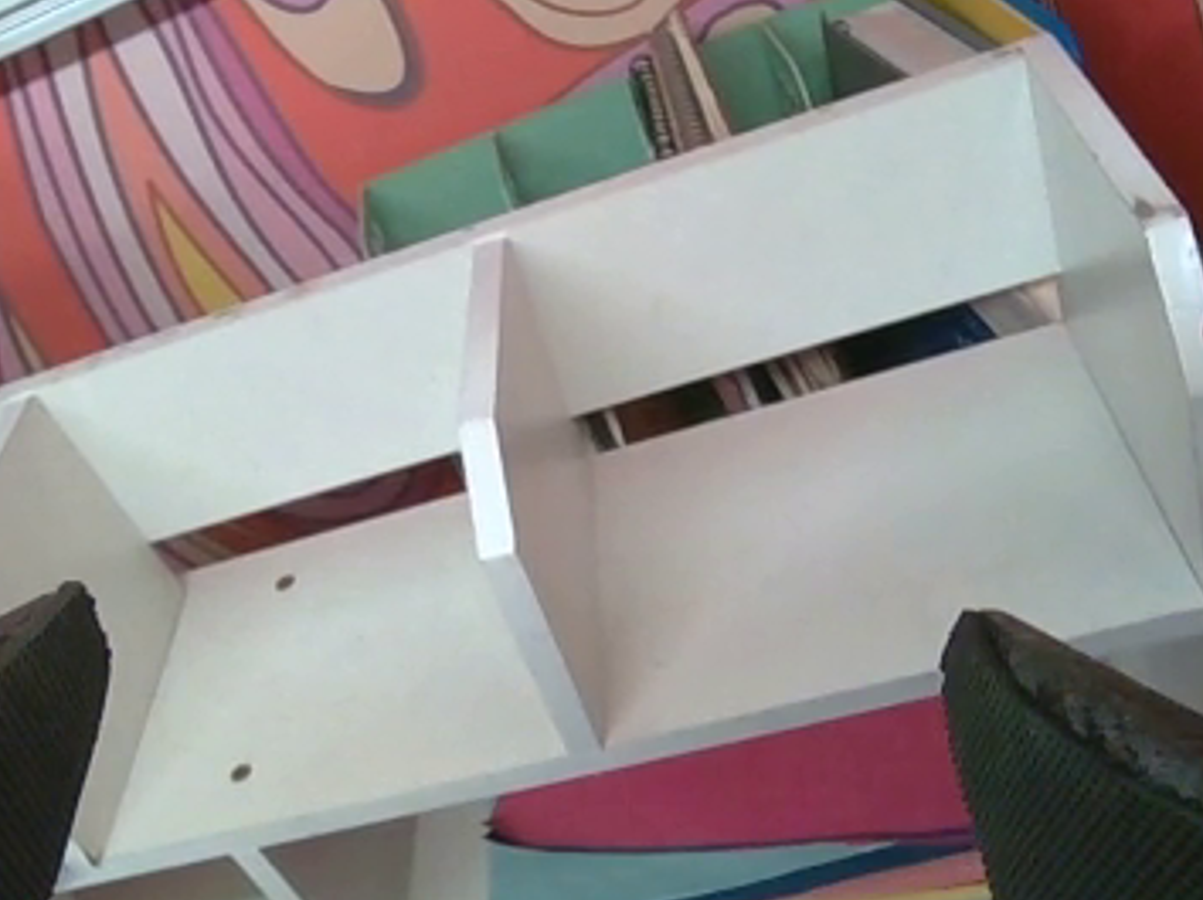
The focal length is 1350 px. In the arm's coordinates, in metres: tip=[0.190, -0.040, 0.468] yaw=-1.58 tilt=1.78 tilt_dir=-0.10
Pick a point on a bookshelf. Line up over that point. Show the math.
Bookshelf: pixel (749, 575)
Spot straight below the gripper: below the image
Offset right in the image ≈ -0.004 m
Offset up in the image ≈ 0.230 m
Image right, in the arm's axes = (cos(yaw), sin(yaw)) = (cos(-1.58), sin(-1.58)) = (-0.009, -1.000)
Image up, in the arm's axes = (-sin(yaw), cos(yaw)) = (1.000, -0.009)
Move = offset right × image right + offset up × image up = -0.004 × (-0.009, -1.000) + 0.230 × (1.000, -0.009) = (0.230, 0.002) m
Goal = tip + move = (0.190, -0.040) + (0.230, 0.002) = (0.420, -0.038) m
Distance to move = √(0.230² + 0.002²) = 0.230 m
Lined up before moving (within 0.02 m)? 0.230 ≥ 0.02, so no
